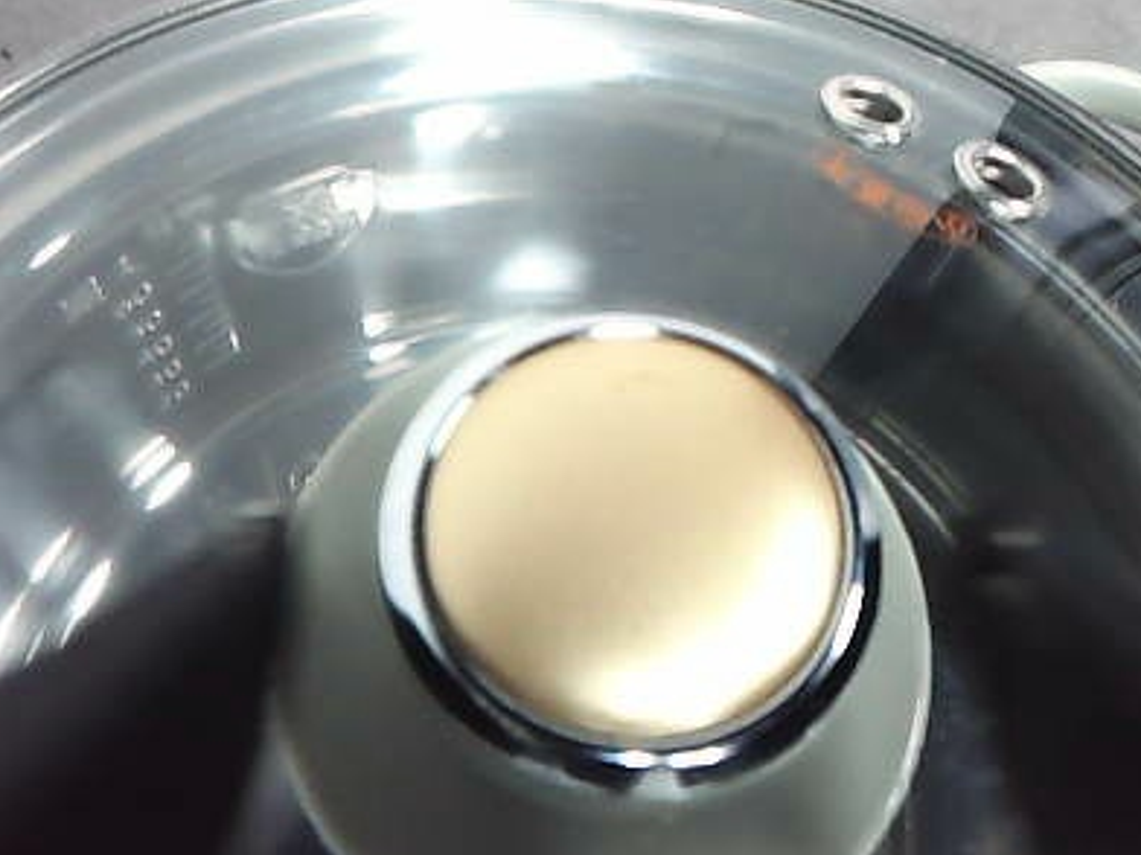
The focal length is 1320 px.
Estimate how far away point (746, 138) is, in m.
0.221
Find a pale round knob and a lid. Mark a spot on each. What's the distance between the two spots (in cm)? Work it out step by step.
Pale round knob: at (638, 507), depth ≈ 12.4 cm
Lid: at (88, 335), depth ≈ 20.0 cm
Gap across the image ≈ 8.3 cm
Depth gap = 20.0 − 12.4 = 7.6 cm
Total distance = √(gap across the image² + depth gap²) = √(8.3² + 7.6²) = 11.3 cm
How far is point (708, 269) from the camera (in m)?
0.225
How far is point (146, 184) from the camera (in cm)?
20.2
